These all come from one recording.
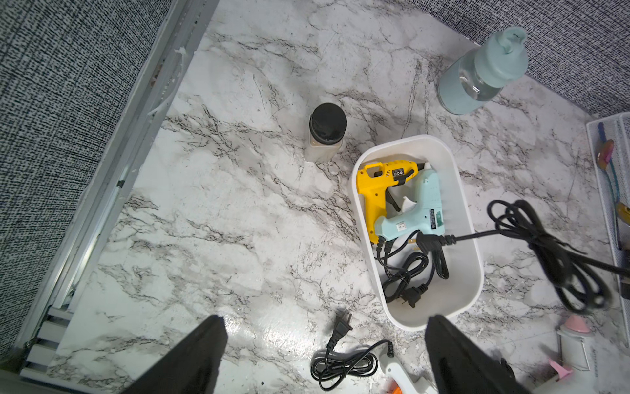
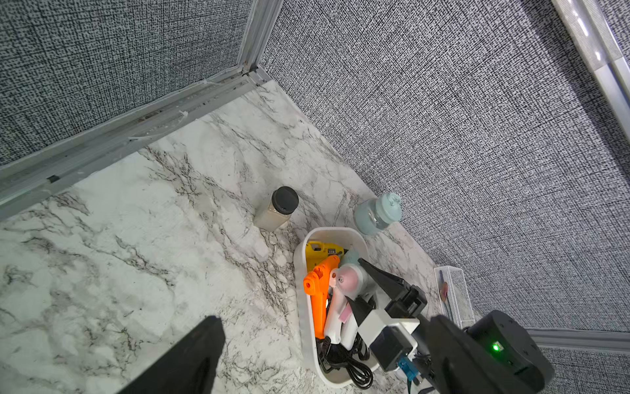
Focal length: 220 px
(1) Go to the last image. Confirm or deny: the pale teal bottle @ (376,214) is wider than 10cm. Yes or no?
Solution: No
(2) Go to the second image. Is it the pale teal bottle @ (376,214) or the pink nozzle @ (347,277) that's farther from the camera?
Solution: pale teal bottle
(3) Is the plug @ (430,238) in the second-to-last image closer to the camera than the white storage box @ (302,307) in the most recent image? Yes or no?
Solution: Yes
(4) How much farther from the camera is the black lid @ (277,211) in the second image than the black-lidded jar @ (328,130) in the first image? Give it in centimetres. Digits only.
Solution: 10.7
